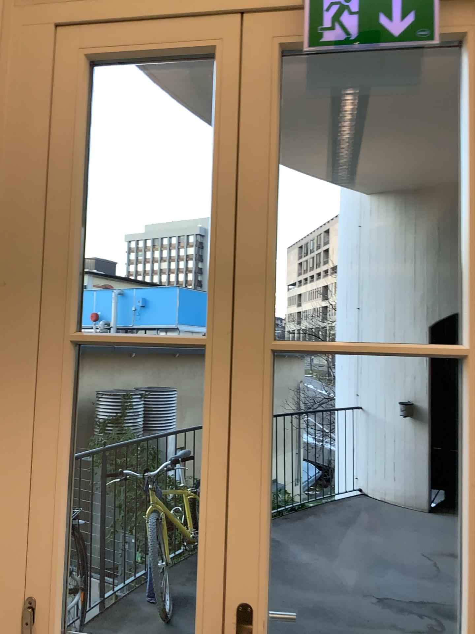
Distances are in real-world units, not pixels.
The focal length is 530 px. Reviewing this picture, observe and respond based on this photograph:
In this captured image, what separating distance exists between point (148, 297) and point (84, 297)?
0.72m

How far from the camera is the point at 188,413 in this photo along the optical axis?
11.6 feet

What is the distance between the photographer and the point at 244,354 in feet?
4.29

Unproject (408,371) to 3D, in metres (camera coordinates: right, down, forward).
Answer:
(1.17, 0.42, 3.58)

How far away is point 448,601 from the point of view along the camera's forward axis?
3395 millimetres

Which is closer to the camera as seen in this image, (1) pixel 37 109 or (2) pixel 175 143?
(1) pixel 37 109

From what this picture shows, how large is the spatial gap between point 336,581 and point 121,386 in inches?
59.5

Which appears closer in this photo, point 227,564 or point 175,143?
point 227,564

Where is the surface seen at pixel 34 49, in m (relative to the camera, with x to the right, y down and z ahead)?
(-0.56, -0.72, 1.46)

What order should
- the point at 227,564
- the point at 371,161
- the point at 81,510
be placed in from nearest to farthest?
1. the point at 227,564
2. the point at 81,510
3. the point at 371,161

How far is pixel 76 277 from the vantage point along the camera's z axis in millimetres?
1441

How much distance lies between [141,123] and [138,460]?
1726 millimetres

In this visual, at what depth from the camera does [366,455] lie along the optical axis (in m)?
3.12

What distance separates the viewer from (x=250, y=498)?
1274 millimetres

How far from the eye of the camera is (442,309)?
4234mm

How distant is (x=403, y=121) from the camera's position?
4.12 metres

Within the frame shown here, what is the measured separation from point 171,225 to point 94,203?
1012 millimetres

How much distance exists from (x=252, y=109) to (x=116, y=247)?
1256mm

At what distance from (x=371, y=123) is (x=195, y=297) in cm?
203

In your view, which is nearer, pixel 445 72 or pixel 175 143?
pixel 175 143

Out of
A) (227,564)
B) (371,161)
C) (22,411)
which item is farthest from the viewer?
(371,161)

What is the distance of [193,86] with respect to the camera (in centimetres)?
341

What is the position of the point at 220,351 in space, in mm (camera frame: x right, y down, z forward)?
(-41, 104, 1314)
